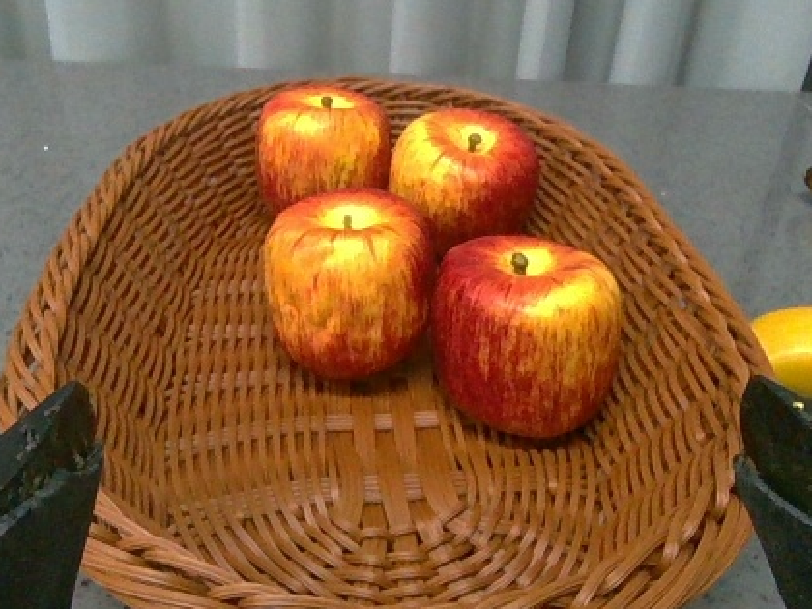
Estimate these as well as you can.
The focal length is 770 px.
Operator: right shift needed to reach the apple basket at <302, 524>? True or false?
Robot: False
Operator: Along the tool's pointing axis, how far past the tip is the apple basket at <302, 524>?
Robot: 86 millimetres
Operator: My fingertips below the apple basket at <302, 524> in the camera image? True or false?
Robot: False
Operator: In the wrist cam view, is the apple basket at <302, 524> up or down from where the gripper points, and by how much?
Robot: Down by 132 millimetres
